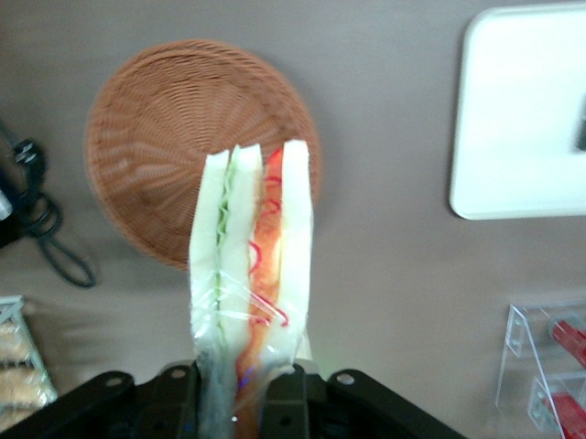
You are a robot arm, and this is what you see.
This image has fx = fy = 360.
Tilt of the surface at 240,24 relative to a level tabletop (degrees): 0
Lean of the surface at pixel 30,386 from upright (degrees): 88
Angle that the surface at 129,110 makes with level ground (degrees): 53
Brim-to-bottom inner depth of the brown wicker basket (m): 0.05
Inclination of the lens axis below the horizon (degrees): 70
